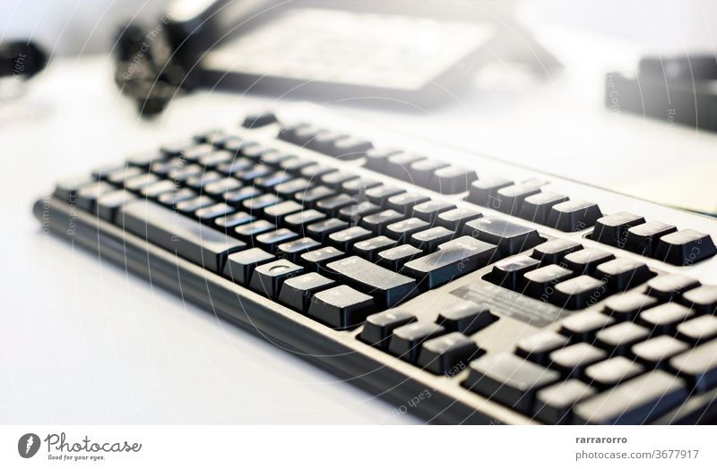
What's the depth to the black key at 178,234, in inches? roughly 35.0 inches
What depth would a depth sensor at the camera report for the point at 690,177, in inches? roughly 39.0 inches
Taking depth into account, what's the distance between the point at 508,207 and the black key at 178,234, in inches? roughly 8.9 inches
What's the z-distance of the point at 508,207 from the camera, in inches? roughly 33.7 inches
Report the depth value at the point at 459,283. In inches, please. roughly 30.9 inches
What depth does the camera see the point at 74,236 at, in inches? roughly 37.6 inches
